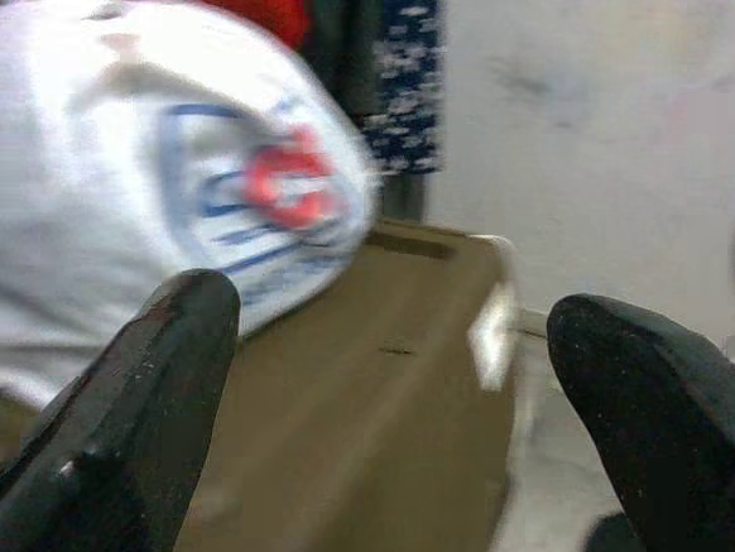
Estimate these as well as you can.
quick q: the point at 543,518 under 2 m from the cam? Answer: Yes.
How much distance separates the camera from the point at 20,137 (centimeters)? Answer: Estimated at 24.0 cm.
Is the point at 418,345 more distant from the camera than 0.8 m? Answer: No.
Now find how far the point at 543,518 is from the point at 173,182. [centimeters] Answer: The distance is about 97.6 cm.
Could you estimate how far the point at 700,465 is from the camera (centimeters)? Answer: It's 6.2 cm away.
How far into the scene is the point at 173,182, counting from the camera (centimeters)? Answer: Roughly 27.6 cm from the viewpoint.
